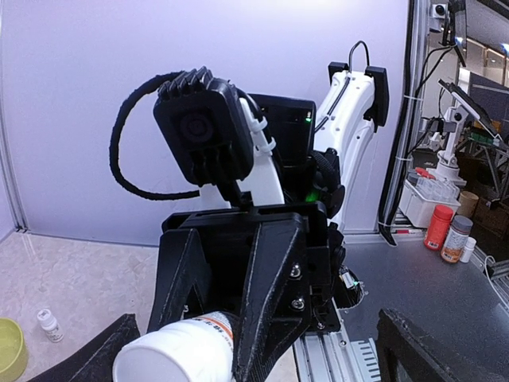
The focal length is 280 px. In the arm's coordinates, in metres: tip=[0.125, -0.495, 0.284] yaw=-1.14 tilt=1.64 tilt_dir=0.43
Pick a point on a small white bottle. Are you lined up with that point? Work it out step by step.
Small white bottle: at (48, 322)
Where the gripper would land if lowered vertically: (258, 330)
Gap right in the image ≈ -0.298 m
Gap up in the image ≈ 0.145 m
Image right, in the arm's axes = (cos(yaw), sin(yaw)) = (cos(-1.14), sin(-1.14)) = (0.418, -0.909)
Image up, in the arm's axes = (-sin(yaw), cos(yaw)) = (0.909, 0.418)
Move = gap right × image right + gap up × image up = -0.298 × (0.418, -0.909) + 0.145 × (0.909, 0.418) = (0.007, 0.331) m
Target = tip + move = (0.125, -0.495) + (0.007, 0.331) = (0.132, -0.164) m
Length of the move = √(0.007² + 0.331²) = 0.331 m
Lined up (within 0.02 m)? 0.331 ≥ 0.02, so no
